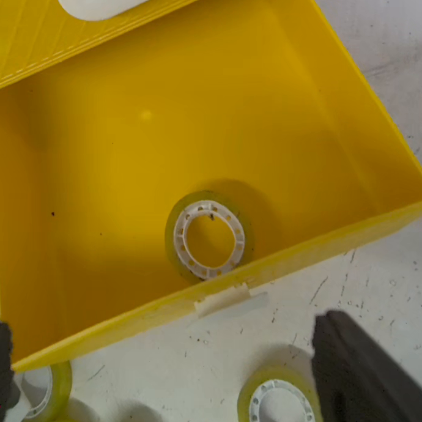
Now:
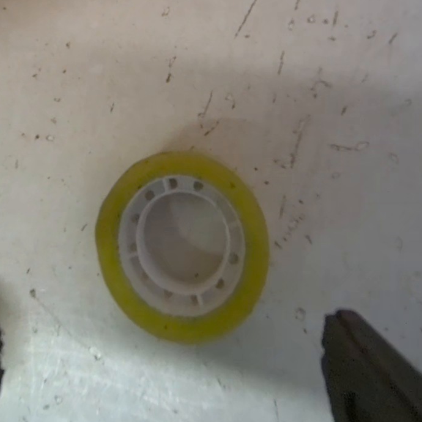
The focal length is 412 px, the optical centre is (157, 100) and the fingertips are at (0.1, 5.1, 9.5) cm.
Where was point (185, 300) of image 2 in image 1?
out of view
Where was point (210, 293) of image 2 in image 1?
out of view
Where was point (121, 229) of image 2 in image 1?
[250, 405]
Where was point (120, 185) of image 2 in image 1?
[249, 381]
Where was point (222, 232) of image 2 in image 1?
[302, 418]
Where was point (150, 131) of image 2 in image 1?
[261, 348]
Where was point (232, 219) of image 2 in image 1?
[309, 410]
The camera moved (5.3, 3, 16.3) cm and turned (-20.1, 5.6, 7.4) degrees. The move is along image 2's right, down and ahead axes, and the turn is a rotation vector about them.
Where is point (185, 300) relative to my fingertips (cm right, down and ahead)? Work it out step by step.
In image 1: out of view, so can't triangulate
Depth by eye ~ 11.9 cm
Right of the camera ~ 0.8 cm
Down from the camera ~ 5.4 cm
Offset = (right, down, depth) - fingertips = (0.8, 5.4, 11.9) - (0.1, 5.1, 9.5) = (0.7, 0.3, 2.4) cm
Between the fingers? no
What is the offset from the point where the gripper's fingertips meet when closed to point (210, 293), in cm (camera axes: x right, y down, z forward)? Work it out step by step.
In image 1: out of view, so can't triangulate
Depth by eye ~ 11.8 cm
Right of the camera ~ 1.5 cm
Down from the camera ~ 5.1 cm
Offset = (right, down, depth) - fingertips = (1.5, 5.1, 11.8) - (0.1, 5.1, 9.5) = (1.4, 0.0, 2.3) cm
Between the fingers? no
